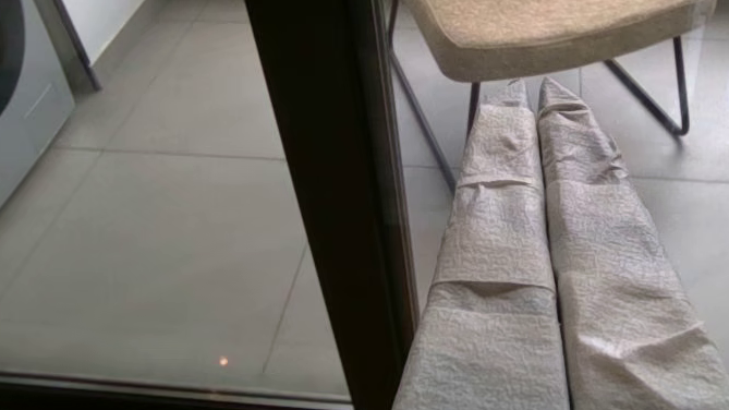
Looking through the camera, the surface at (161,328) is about 144.9 centimeters away.
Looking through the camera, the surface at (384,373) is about 94.5 centimeters away.
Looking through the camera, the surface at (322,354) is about 137.0 centimeters away.
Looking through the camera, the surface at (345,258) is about 78.2 centimeters away.
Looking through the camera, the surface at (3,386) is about 132.9 centimeters away.
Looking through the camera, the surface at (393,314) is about 85.0 centimeters away.
